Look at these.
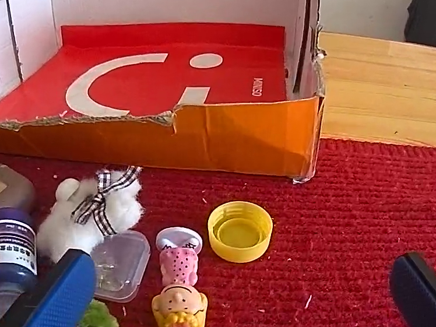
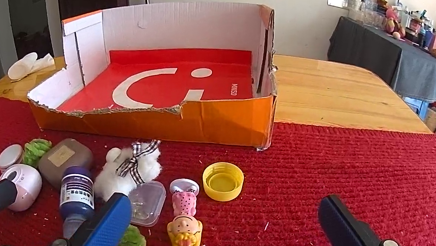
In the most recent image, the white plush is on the left.
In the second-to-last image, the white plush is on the left.
